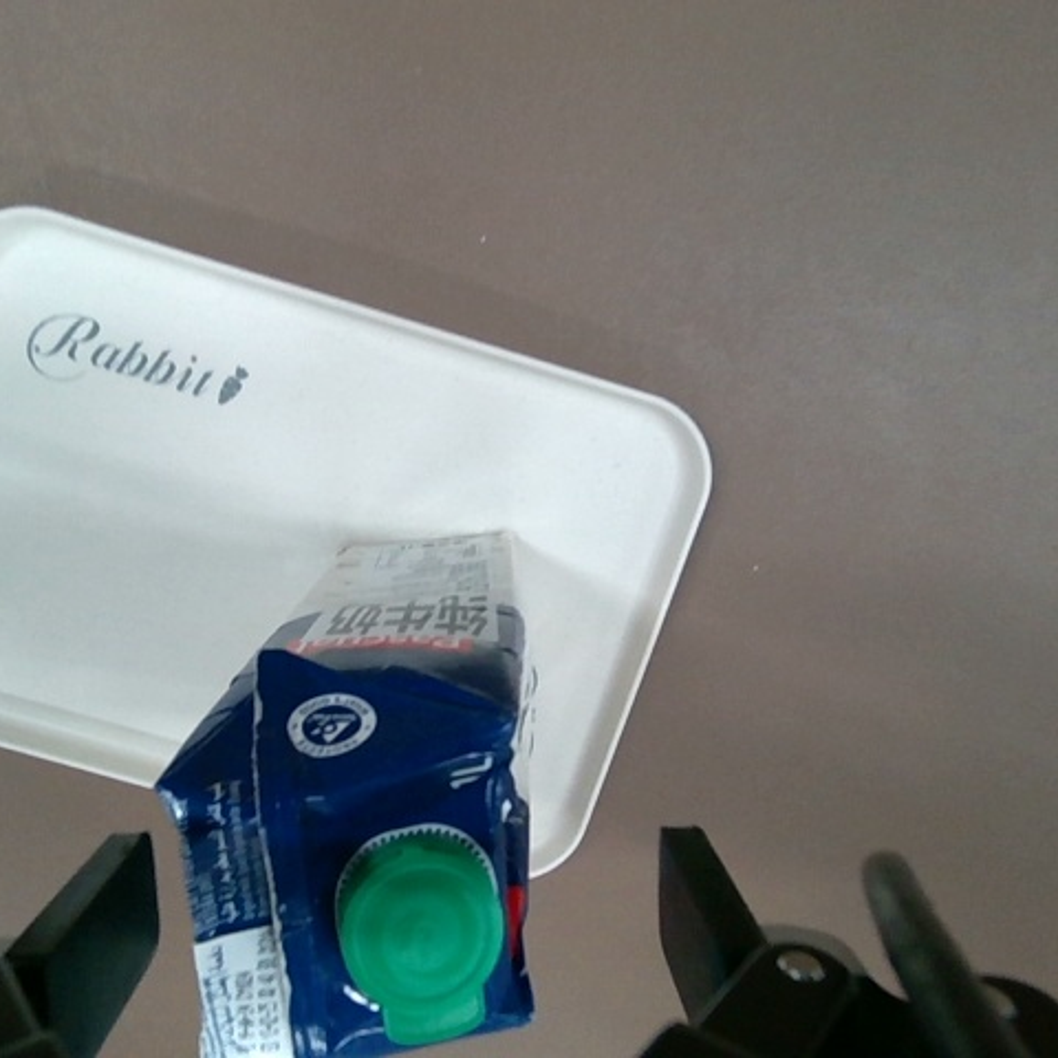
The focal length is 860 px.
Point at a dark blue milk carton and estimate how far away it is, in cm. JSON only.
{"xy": [342, 799], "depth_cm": 15.8}
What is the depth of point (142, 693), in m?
0.365
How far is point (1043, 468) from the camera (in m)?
0.347
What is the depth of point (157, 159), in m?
0.321
